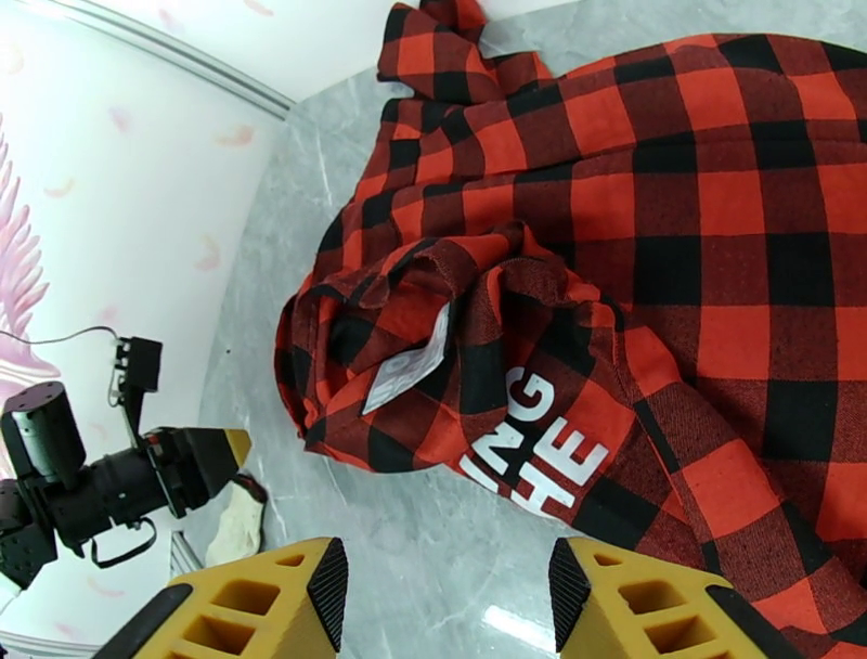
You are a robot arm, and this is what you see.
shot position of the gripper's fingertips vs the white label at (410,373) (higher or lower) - lower
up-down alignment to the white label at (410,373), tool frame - down by 50 mm
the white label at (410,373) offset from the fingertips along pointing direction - 155 mm
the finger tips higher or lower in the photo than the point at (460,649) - higher
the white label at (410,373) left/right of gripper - left
